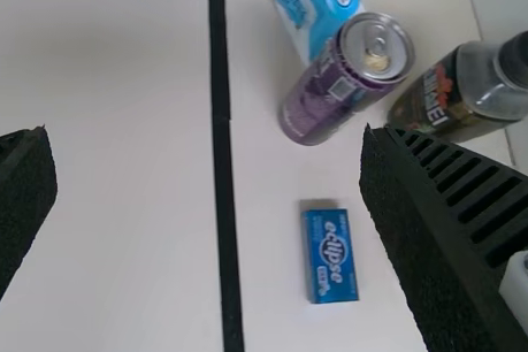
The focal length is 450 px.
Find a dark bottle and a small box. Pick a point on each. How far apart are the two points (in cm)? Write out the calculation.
Dark bottle: at (463, 93), depth ≈ 34.8 cm
Small box: at (330, 257), depth ≈ 38.2 cm
Gap in the image plane ≈ 16.7 cm
Depth gap = 38.2 − 34.8 = 3.4 cm
Straight-line distance = √(gap in the image plane² + depth gap²) = √(16.7² + 3.4²) = 17.0 cm
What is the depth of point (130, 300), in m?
0.357
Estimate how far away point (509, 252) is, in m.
0.071
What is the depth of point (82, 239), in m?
0.365
